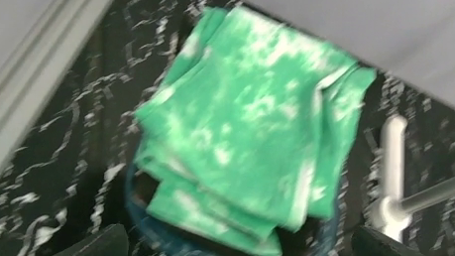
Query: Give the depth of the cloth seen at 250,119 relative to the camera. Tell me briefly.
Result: About 44.8cm from the camera.
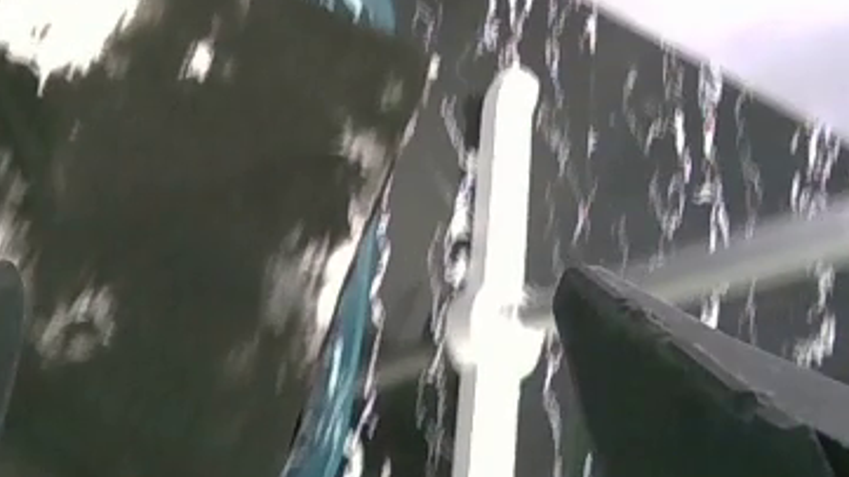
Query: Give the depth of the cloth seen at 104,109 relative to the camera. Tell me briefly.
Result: About 40.9cm from the camera.
